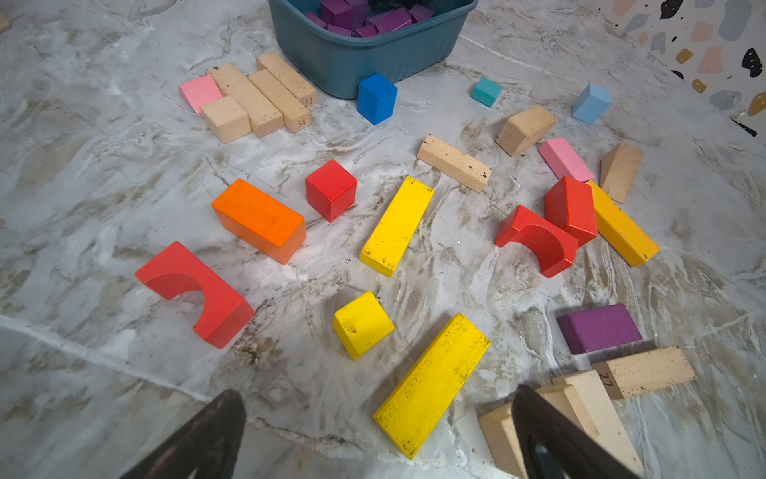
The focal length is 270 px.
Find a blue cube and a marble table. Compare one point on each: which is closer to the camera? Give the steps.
Blue cube: pixel (376, 99), depth ≈ 26.2 cm
Marble table: pixel (104, 166), depth ≈ 21.0 cm
Comparison: 21.0 < 26.2
Closer: marble table
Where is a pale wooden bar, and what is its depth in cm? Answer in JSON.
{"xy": [646, 371], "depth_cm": 20.2}
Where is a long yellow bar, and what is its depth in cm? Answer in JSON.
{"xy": [433, 383], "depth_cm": 16.9}
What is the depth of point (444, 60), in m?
0.37
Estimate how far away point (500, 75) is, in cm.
37.8
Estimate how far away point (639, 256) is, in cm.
25.0
